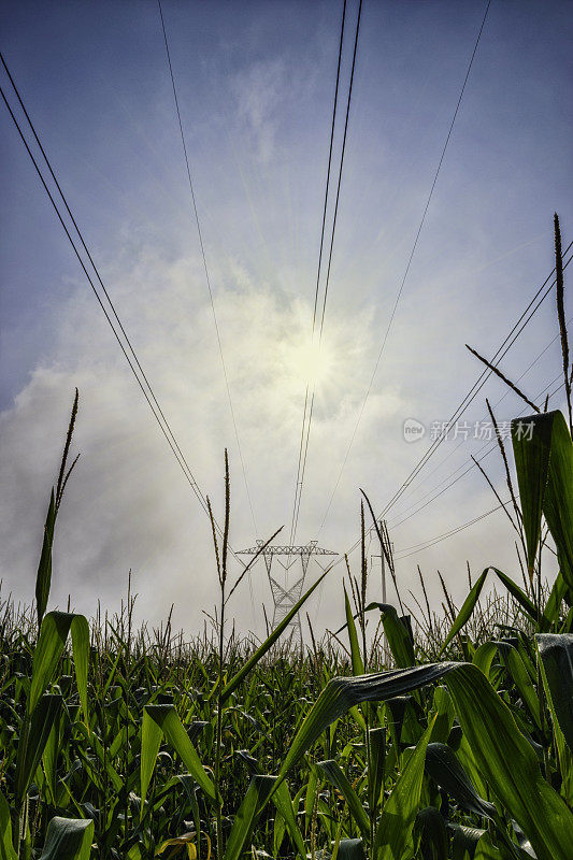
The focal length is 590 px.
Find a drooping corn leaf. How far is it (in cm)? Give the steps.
Pixel: (531, 473)
Endpoints: (531, 574), (533, 415)
Size in pixels = sqrt((533 - 531)^2 + (574 - 415)^2) = 159 px
Physical size ≈ 26.4 cm
Depth = focal length * physical size / size in pixels = 590 * 26.4 / 159 = 98.0 cm
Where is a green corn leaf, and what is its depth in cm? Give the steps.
Pixel: (353, 697)
Endpoints: (280, 772), (452, 662)
Size in pixels = sqrt((452 - 280)^2 + (772 - 662)^2) = 204 px
Physical size ≈ 32.7 cm
Depth = focal length * physical size / size in pixels = 590 * 32.7 / 204 = 94.6 cm
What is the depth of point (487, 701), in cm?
97.4
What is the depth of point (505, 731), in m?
0.985
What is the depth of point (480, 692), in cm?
96.9
